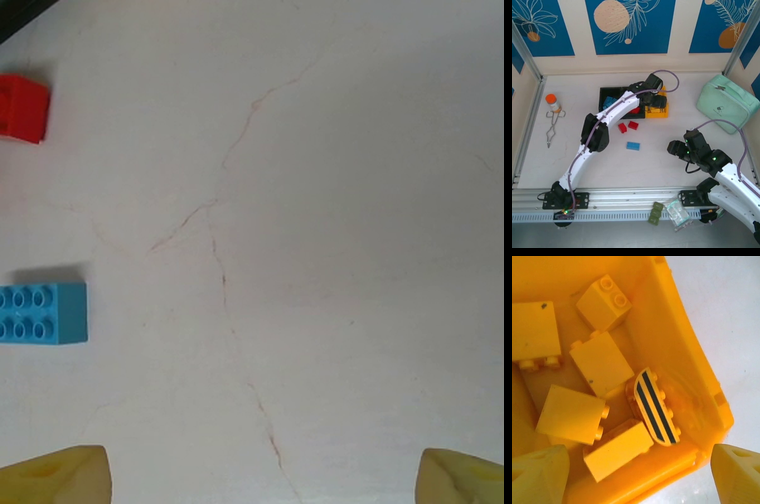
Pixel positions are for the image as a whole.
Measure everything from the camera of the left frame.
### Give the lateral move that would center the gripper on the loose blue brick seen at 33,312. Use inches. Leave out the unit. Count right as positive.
-4.7

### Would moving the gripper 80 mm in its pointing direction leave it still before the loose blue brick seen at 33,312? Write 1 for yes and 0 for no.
1

